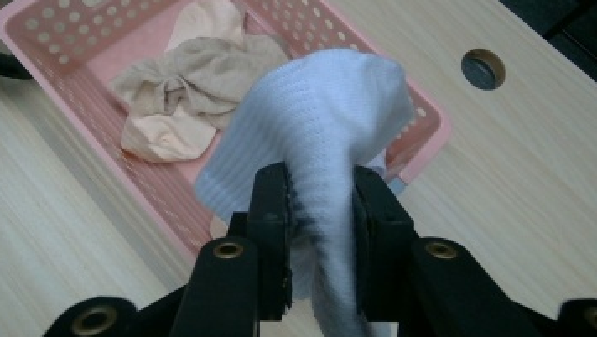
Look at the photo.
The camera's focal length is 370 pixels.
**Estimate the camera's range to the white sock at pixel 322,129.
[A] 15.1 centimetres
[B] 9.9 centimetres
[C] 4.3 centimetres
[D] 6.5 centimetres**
B

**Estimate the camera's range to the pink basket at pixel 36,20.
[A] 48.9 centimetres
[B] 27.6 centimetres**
B

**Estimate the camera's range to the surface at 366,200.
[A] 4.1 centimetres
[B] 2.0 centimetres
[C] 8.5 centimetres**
C

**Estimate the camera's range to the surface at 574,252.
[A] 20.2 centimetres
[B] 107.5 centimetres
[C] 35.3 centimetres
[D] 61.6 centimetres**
C

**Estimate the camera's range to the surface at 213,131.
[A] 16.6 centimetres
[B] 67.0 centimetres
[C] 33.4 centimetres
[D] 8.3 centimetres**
C

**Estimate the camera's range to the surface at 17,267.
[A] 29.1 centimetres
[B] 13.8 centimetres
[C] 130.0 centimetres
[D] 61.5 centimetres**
A

